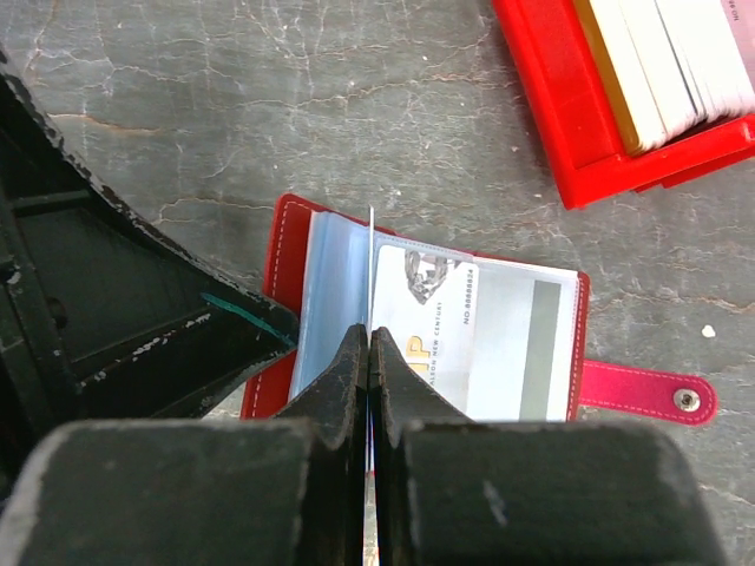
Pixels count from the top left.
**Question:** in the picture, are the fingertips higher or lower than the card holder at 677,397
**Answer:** Higher.

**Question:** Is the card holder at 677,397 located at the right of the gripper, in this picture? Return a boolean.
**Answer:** true

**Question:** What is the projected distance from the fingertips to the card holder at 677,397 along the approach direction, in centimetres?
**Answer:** Approximately 1.7 cm.

